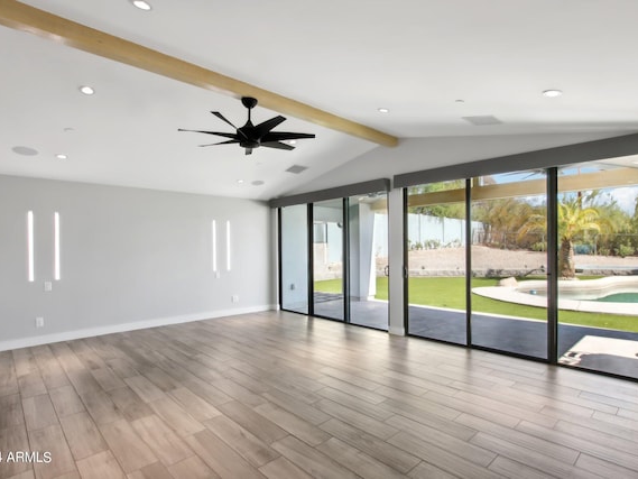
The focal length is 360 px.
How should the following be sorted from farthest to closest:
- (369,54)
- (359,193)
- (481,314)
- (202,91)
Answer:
(359,193) > (481,314) > (202,91) > (369,54)

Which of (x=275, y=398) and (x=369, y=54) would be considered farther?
(x=275, y=398)

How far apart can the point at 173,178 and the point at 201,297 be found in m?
2.44

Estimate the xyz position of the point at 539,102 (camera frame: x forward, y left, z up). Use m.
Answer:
(3.18, -2.00, 1.24)

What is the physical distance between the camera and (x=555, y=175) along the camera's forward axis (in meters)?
4.20

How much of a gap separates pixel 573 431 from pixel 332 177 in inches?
209

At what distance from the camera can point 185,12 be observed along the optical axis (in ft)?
7.83

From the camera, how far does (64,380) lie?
13.4 ft

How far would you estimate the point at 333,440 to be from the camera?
2701mm

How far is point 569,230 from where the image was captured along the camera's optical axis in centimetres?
419

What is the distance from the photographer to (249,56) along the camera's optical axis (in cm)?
301

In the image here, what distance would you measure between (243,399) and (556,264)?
387 cm

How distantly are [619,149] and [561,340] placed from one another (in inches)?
95.6

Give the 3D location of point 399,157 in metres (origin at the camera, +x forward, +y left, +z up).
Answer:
(5.75, -1.31, 1.32)

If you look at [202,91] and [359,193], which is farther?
[359,193]

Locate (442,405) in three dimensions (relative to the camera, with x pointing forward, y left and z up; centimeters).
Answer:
(322, -112, -150)

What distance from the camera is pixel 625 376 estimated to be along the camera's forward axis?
3.70m

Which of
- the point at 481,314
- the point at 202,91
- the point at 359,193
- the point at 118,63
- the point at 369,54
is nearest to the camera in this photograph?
the point at 369,54

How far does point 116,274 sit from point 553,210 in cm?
669

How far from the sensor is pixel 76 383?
3992 mm

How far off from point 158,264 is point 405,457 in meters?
5.68

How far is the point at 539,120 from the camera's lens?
147 inches

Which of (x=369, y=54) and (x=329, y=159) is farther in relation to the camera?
(x=329, y=159)
